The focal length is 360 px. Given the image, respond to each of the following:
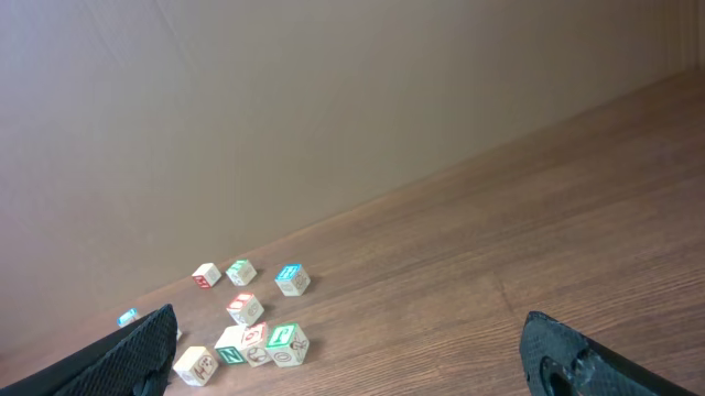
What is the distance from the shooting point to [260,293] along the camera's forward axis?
525 mm

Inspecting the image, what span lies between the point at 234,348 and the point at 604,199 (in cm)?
43.3

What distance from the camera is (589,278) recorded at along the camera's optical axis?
0.994 feet

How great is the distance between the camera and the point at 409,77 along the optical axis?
563 millimetres

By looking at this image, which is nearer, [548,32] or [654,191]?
[654,191]

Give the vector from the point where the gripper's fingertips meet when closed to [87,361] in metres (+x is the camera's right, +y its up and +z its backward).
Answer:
(-0.048, 0.005, 0.030)

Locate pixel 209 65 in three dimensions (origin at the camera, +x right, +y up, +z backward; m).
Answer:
(-0.215, 0.204, -0.550)

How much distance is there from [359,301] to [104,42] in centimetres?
53.4

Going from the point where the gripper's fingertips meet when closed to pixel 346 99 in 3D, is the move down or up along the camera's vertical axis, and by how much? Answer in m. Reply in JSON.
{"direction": "up", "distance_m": 0.191}

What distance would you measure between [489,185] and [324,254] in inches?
10.31

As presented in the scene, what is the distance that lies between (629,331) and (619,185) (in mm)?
202

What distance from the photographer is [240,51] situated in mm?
542

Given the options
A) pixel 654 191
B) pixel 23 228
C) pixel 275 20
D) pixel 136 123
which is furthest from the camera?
pixel 23 228

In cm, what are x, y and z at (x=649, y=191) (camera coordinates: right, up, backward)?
(30.6, 0.5, -36.1)

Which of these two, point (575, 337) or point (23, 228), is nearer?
point (575, 337)

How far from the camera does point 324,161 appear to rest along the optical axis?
61.6 centimetres

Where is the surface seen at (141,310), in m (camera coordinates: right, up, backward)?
(-0.386, -0.212, -0.659)

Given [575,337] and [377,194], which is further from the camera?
[377,194]

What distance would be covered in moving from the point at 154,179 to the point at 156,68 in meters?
0.19

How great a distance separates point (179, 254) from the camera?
685 mm

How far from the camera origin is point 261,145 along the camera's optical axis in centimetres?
60.2

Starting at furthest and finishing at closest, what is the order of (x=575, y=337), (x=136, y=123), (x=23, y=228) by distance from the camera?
(x=23, y=228)
(x=136, y=123)
(x=575, y=337)

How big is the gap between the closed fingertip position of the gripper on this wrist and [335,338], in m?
0.30

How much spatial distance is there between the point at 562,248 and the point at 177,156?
57.6 centimetres

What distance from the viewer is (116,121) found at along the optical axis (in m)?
0.58

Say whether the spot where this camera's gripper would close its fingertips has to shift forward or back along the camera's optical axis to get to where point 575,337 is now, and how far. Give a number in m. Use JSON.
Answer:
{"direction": "back", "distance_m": 0.019}

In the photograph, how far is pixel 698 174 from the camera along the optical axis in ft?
1.16
